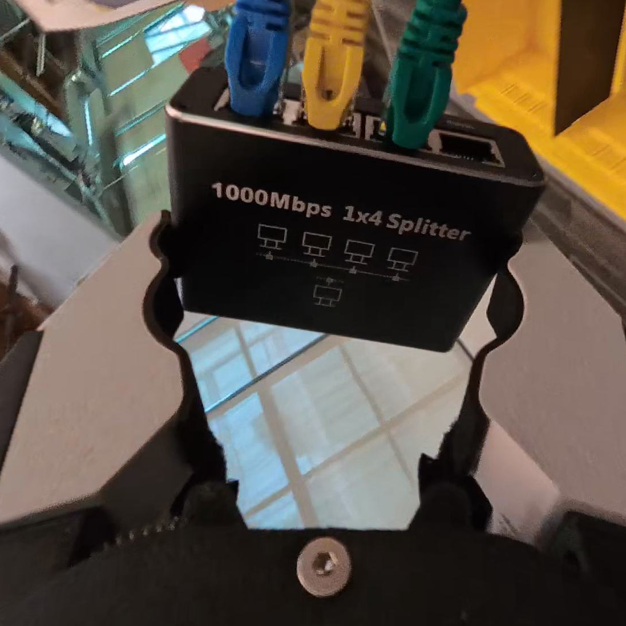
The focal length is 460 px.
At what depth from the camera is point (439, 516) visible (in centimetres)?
6.1

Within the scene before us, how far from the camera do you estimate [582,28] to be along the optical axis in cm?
35.3

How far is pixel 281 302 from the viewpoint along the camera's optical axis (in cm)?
12.9

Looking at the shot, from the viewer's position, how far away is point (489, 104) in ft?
1.649

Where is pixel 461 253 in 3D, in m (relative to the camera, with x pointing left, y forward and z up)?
(-0.037, 0.110, 0.016)

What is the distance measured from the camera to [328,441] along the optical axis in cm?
311.2

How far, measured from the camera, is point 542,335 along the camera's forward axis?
0.084m

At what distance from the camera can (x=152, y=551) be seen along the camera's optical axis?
58 mm

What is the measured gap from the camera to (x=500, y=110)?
492mm

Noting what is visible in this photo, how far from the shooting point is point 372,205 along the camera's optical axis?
102mm

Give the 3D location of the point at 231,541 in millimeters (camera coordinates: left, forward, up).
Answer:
(9, 58, -25)

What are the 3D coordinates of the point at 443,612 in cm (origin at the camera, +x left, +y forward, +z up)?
(-1.4, 5.1, -3.0)
